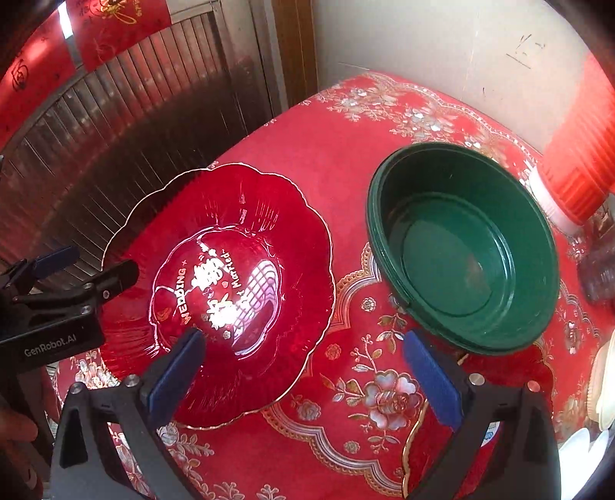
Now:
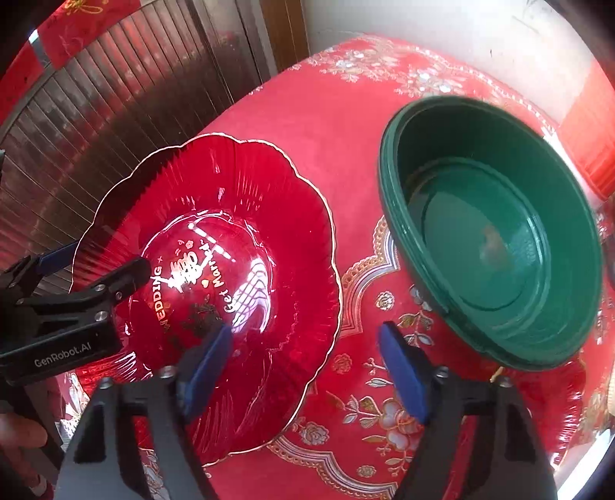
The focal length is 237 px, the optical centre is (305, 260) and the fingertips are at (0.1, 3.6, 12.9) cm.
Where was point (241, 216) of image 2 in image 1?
[258, 233]
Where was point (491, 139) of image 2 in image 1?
[468, 177]
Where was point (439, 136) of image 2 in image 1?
[422, 175]
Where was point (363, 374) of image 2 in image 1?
[349, 360]
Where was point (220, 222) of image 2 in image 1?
[239, 236]
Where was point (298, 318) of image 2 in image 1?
[302, 312]
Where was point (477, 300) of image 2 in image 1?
[448, 308]
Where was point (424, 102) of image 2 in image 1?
[409, 147]
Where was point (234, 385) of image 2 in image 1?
[244, 365]
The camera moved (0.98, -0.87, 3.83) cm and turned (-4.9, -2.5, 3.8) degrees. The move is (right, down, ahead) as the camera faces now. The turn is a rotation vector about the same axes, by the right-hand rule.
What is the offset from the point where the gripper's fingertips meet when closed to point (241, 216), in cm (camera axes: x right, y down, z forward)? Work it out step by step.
In image 1: (258, 233)
Lens distortion: small
With the camera's turn undone = (258, 233) rotated by (4.9, 2.5, -3.8) degrees = (266, 215)
Parallax in x = 266 − 241 = 25 px
Pixels from centre = 266 − 305 = -39 px
Depth = (focal length × move right − pixels from centre × move ahead) ÷ parallax = (237 × 0.98 − (-39) × 3.83) ÷ 25 = (232.26 − (-149.37)) ÷ 25 = 381.63 ÷ 25 = 15.3 cm
Right of the camera = (x − centre x) × depth ÷ focal length = (241 − 305) × 15.3 ÷ 237 = -4.1 cm
Down from the camera = (y − centre y) × depth ÷ focal length = (216 − 260) × 15.3 ÷ 237 = -2.8 cm
From the fingertips = (right, down, depth) − fingertips = (-4.1, -2.8, 15.3) − (0.1, 3.6, 12.9) = (-4.2, -6.4, 2.4) cm
Between the fingers? no
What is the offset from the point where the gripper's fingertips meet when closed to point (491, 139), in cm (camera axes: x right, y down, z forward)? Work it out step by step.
In image 1: (468, 177)
Lens distortion: too large to triangulate
Depth ≈ 12.1 cm
Right of the camera ≈ 14.4 cm
Down from the camera ≈ -9.3 cm
From the fingertips = (right, down, depth) − fingertips = (14.4, -9.3, 12.1) − (0.1, 3.6, 12.9) = (14.3, -12.9, -0.8) cm
Between the fingers? no
